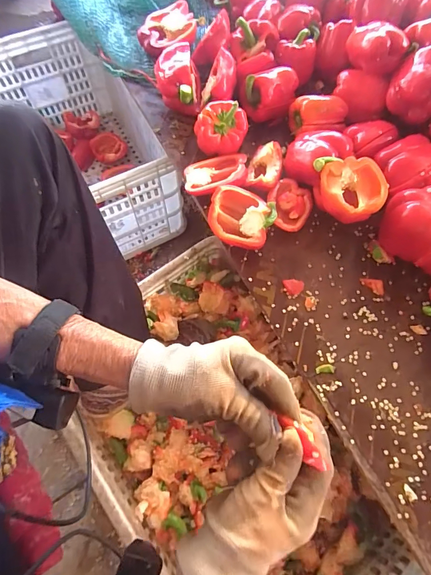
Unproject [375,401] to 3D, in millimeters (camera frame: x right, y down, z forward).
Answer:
(195, 131, 460)

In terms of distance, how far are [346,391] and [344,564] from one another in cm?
29.5

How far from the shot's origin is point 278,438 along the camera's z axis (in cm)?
29.0

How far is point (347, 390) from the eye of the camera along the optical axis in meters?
0.47

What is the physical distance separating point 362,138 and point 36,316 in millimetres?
501

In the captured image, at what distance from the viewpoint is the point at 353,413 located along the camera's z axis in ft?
1.50

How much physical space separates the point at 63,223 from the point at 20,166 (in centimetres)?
7.8

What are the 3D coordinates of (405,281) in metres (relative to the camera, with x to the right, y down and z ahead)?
(0.270, -0.015, 0.513)

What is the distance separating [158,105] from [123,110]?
0.46 m

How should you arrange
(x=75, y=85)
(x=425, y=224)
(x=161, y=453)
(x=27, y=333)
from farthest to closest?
(x=75, y=85) > (x=161, y=453) > (x=425, y=224) > (x=27, y=333)

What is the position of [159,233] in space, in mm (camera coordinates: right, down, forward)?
(-134, -143, 888)

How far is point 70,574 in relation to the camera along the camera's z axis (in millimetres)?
698

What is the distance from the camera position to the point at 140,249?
35.17 inches

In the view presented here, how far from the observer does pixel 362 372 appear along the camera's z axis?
0.47 m

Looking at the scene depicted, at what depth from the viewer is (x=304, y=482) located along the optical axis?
0.30m

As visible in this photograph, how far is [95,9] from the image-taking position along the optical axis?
65.6 cm

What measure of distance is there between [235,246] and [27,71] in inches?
30.07

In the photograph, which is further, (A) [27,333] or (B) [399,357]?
(B) [399,357]

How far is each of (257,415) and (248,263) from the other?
0.851 ft

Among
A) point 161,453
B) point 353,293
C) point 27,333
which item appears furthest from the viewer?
point 161,453

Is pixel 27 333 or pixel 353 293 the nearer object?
pixel 27 333

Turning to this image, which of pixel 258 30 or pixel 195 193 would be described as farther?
pixel 258 30

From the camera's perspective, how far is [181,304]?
2.088 ft
